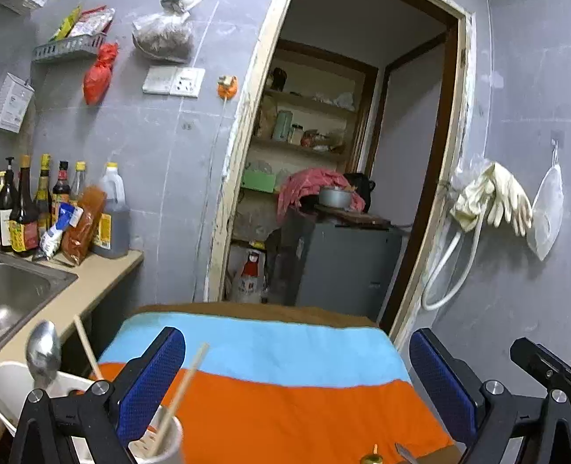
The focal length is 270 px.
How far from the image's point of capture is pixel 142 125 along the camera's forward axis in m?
0.65

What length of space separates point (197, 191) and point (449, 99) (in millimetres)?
957

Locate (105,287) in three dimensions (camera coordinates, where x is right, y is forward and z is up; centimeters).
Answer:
(-39.4, 48.7, -11.3)

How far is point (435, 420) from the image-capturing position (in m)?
0.30

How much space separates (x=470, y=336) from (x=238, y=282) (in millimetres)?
1428

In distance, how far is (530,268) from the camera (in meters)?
0.53

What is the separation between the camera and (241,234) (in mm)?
2060

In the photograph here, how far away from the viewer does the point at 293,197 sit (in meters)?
1.81

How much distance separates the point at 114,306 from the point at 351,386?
770 mm

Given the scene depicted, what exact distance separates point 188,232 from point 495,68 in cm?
129.1

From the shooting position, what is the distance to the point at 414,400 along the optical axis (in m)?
0.35

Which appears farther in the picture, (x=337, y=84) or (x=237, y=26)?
(x=337, y=84)

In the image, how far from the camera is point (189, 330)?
0.41m

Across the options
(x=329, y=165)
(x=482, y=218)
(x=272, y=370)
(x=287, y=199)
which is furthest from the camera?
(x=329, y=165)

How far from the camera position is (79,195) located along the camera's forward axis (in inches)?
24.76

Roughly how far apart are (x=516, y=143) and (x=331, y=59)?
5.311 ft

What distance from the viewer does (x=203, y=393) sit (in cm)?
29.4

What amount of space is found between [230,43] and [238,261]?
160.7cm

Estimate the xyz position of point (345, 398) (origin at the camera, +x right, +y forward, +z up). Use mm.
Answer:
(89, 342, -247)

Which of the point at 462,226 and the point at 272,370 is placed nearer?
the point at 272,370

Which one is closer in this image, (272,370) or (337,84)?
(272,370)

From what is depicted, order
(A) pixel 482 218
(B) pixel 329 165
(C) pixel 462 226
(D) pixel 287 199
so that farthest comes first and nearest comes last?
(B) pixel 329 165 → (D) pixel 287 199 → (C) pixel 462 226 → (A) pixel 482 218

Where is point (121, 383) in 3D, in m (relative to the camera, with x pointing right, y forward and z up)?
(-0.054, 0.065, -0.047)
